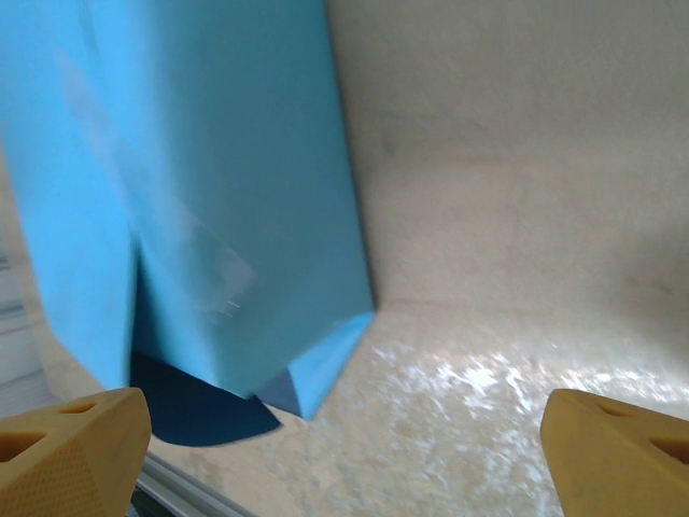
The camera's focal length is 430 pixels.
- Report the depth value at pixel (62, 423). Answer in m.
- 0.074 meters
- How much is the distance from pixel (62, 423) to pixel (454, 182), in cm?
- 11.5 centimeters
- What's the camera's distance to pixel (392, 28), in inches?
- 5.2 inches
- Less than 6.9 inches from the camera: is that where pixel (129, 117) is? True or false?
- true
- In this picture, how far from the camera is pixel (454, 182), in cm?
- 13.2 centimeters
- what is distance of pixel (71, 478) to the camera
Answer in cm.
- 7.0 centimeters
